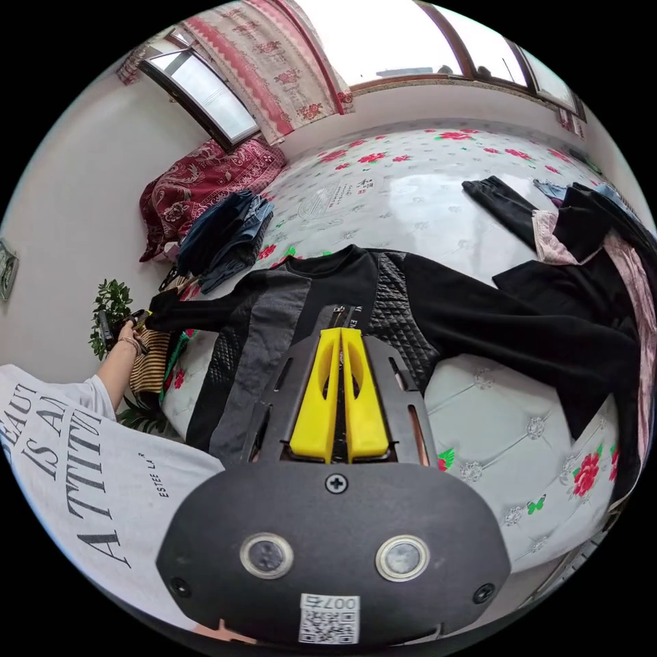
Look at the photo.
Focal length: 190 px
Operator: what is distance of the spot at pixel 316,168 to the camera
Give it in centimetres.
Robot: 89.4
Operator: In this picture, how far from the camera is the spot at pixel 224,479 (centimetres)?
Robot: 4.3
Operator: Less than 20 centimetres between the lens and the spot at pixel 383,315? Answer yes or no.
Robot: No.
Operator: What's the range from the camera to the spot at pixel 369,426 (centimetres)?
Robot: 6.5
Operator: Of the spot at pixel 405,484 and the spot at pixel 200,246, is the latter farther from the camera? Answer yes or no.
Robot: Yes.
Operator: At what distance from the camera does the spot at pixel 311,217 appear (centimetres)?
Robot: 60.9
